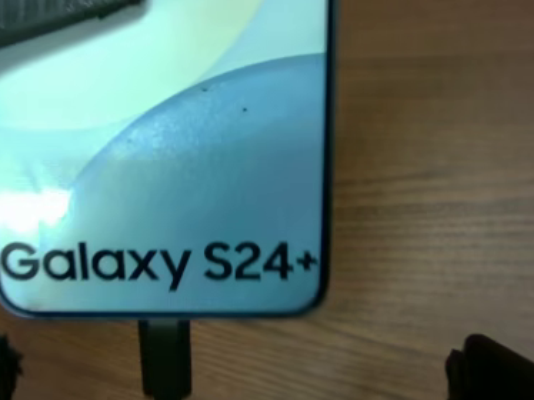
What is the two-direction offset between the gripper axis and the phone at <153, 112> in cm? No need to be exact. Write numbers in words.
Left: two centimetres, then up: five centimetres
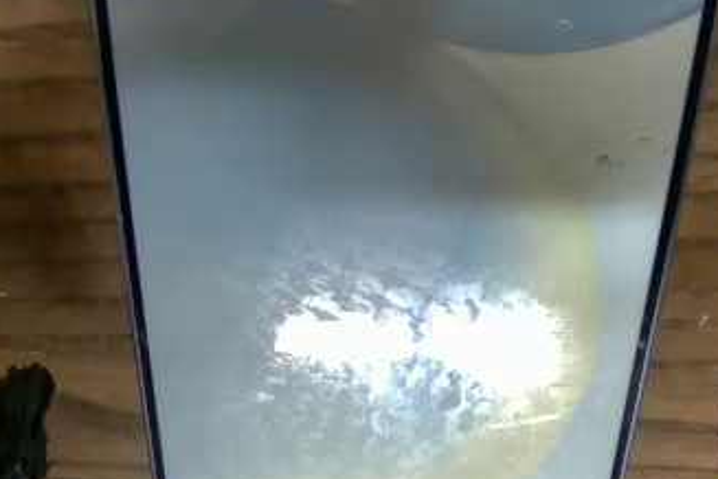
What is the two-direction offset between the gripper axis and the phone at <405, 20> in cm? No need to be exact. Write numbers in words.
Right: zero centimetres, then up: five centimetres
